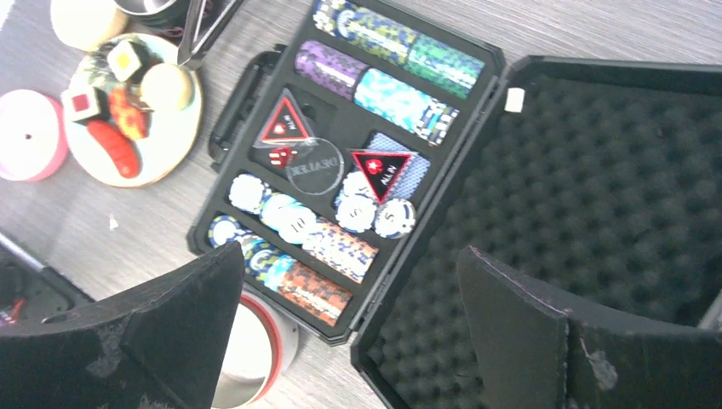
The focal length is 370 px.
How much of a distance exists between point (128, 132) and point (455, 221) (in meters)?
0.406

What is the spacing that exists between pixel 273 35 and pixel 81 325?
45.2cm

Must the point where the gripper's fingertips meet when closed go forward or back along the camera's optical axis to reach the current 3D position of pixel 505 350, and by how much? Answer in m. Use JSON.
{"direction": "back", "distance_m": 0.047}

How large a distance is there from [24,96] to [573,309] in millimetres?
690

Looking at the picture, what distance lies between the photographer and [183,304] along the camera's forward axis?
9.7cm

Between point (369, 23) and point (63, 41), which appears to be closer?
point (369, 23)

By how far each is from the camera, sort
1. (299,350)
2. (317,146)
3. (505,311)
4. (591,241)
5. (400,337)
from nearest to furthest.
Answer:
(505,311), (591,241), (400,337), (317,146), (299,350)

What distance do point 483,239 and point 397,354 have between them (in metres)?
0.133

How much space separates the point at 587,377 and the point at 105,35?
59.8 centimetres

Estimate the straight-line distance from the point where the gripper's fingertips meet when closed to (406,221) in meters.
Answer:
0.206

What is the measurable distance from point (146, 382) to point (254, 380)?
0.345 meters

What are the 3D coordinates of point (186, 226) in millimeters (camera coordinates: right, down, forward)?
(-213, 22, 461)

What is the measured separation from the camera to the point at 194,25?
39.8cm

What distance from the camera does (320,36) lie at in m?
0.380

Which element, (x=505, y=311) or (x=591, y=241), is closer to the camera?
(x=505, y=311)

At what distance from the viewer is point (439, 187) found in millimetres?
354

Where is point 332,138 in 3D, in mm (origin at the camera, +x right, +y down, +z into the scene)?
(-24, -72, 375)

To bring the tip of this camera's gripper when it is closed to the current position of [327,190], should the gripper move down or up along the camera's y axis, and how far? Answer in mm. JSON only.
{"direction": "up", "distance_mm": 36}

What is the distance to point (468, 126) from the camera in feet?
1.140

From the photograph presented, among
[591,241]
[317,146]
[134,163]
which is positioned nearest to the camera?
[591,241]

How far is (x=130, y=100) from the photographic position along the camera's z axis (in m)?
0.455

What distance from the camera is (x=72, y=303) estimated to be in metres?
0.484

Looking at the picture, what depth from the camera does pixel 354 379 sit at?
0.414m

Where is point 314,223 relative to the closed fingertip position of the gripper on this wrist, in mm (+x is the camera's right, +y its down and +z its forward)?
(-38, -4, 213)

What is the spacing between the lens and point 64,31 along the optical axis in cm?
48.5

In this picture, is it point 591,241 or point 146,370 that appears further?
point 591,241

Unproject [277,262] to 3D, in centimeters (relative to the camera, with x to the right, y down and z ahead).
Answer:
(-7.8, 5.4, 36.8)
